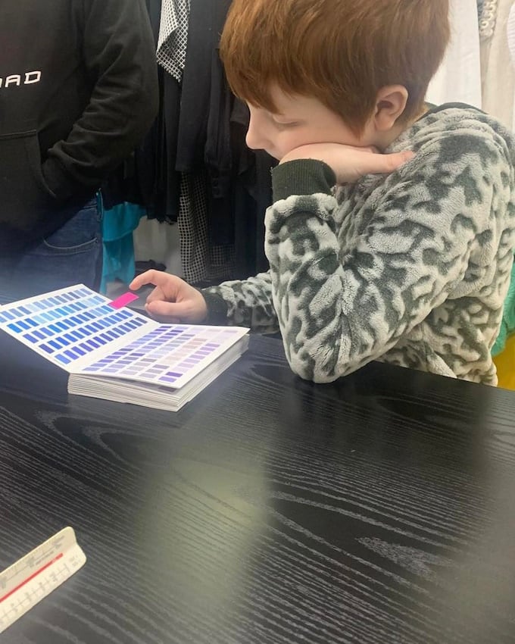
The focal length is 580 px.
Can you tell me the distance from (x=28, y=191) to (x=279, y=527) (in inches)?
40.3

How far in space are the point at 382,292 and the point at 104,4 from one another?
950mm

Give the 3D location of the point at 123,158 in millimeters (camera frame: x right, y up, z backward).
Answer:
(-301, 368, -1307)

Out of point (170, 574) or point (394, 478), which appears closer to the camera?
point (170, 574)

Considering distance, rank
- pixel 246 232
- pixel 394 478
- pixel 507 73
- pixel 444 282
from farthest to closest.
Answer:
pixel 246 232 > pixel 507 73 > pixel 444 282 > pixel 394 478

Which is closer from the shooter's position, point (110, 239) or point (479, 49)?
point (479, 49)

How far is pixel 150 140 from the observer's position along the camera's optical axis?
184cm

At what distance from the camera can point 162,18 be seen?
5.52 feet

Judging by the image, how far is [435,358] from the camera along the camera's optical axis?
0.67 m

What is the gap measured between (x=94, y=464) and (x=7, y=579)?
141 millimetres

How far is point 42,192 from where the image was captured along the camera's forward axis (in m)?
1.20

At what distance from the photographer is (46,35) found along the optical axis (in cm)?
117

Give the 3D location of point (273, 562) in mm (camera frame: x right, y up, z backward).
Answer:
(10, -148, -357)

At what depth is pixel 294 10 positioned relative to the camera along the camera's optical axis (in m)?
0.56

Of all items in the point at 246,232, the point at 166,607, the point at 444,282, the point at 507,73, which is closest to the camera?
the point at 166,607

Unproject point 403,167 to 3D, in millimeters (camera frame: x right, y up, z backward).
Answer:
(154, 162, -611)

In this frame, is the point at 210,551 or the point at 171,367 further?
the point at 171,367

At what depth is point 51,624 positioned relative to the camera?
31 cm

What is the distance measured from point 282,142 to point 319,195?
0.31 ft

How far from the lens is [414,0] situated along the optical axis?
0.56 m

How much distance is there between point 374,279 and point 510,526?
0.26 m

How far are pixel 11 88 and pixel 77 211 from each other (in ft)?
0.89

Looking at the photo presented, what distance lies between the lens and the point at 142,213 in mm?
2053
